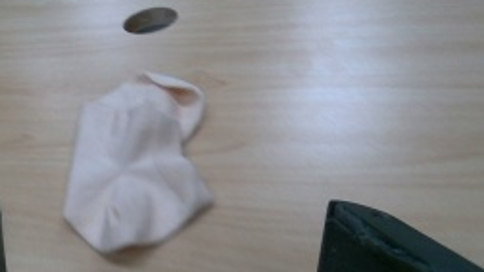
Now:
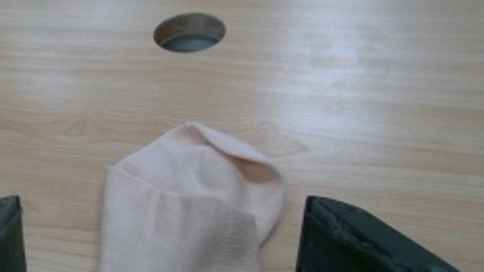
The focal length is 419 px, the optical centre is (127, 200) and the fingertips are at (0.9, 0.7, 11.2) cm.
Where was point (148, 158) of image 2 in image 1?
[111, 96]
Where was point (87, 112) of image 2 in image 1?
[70, 77]
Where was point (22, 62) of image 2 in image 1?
[22, 52]
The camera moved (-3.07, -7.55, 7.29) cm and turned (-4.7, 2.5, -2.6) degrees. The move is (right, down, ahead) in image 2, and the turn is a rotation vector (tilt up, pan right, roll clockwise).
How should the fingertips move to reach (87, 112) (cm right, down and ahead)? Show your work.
In image 1: (70, 77)
Lens distortion: small
With the camera's turn undone = (70, 77) rotated by (4.7, -2.5, 2.6) degrees = (56, 35)
Shift in y = 35 - 112 = -77 px
Pixels from centre = 35 - 200 = -165 px
Depth = (focal length * move down - pixels from centre * move ahead) / shift = (419 * (-7.55) - (-165) * 7.29) / (-77) = (-3163.45 - (-1202.85)) / (-77) = -1960.6 / (-77) = 25.5 cm
Right of the camera = (x - centre x) * depth / focal length = (87 - 127) * 25.5 / 419 = -2.4 cm
Down from the camera = (y - centre y) * depth / focal length = (112 - 200) * 25.5 / 419 = -5.4 cm
From the fingertips = (right, down, depth) - fingertips = (-2.4, -5.4, 25.5) - (0.9, 0.7, 11.2) = (-3.3, -6.1, 14.3) cm
If I closed now, would that point be between the fingertips? no
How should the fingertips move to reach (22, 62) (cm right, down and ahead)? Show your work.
In image 1: (22, 52)
Lens distortion: small
With the camera's turn undone = (22, 52) rotated by (4.7, -2.5, 2.6) degrees = (6, 5)
Shift in y = 5 - 62 = -57 px
Pixels from centre = 5 - 200 = -195 px
Depth = (focal length * move down - pixels from centre * move ahead) / shift = (419 * (-7.55) - (-195) * 7.29) / (-57) = (-3163.45 - (-1421.55)) / (-57) = -1741.9 / (-57) = 30.6 cm
Right of the camera ≈ -7.7 cm
Down from the camera ≈ -10.2 cm
From the fingertips = (right, down, depth) - fingertips = (-7.7, -10.2, 30.6) - (0.9, 0.7, 11.2) = (-8.6, -10.9, 19.4) cm
If I closed now, would that point be between the fingertips? no
